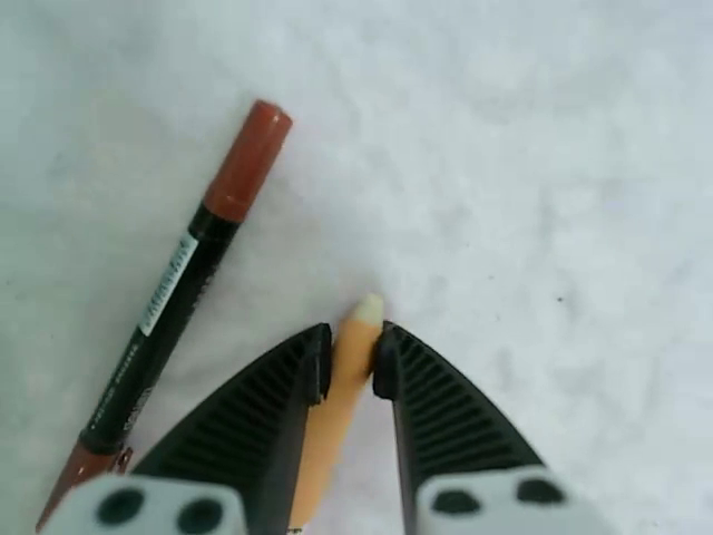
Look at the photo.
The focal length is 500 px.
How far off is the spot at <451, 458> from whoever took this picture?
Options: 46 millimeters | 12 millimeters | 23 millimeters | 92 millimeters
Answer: 92 millimeters
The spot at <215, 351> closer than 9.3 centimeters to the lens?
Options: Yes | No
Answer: No
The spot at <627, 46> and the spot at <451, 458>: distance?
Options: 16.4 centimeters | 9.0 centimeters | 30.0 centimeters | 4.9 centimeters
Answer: 9.0 centimeters
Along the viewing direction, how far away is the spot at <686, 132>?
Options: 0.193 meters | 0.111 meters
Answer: 0.111 meters
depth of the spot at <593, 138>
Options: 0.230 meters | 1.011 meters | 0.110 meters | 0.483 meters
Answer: 0.110 meters
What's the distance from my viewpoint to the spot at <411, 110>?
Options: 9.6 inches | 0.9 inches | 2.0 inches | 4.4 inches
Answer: 4.4 inches
